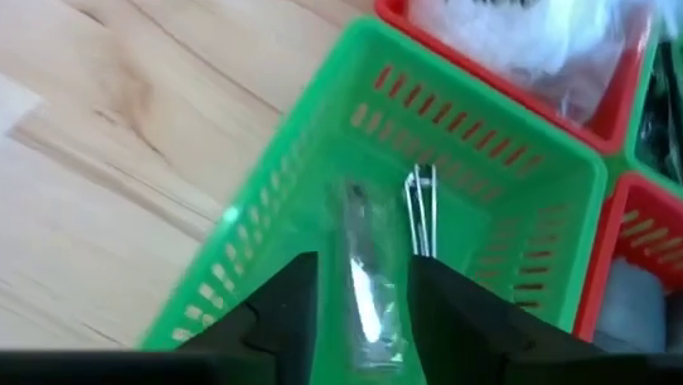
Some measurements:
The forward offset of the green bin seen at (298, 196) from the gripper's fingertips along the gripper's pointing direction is 76 millimeters.
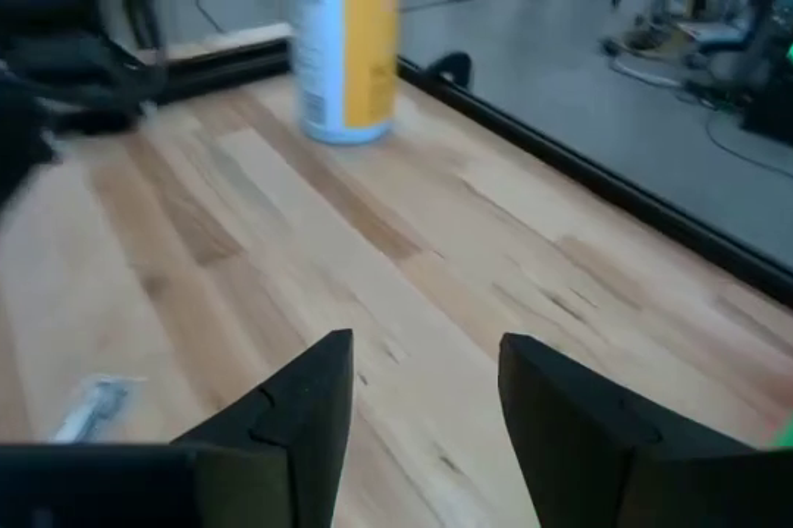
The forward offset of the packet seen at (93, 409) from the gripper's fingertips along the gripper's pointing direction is 147 millimeters.
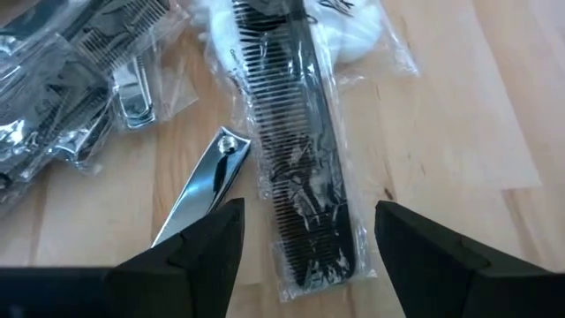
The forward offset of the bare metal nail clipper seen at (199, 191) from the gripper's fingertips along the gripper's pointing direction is 9 millimeters.
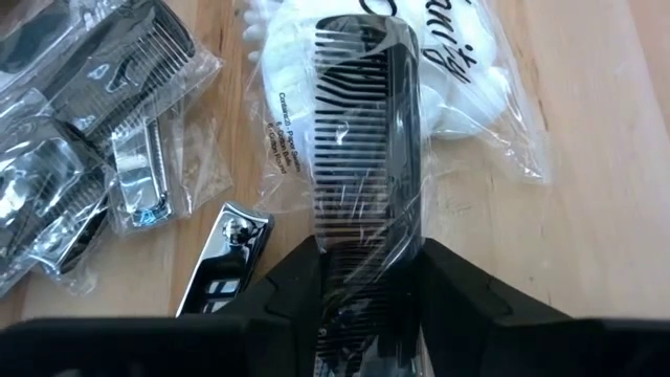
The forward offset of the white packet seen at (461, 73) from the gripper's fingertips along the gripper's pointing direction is 11 millimeters.
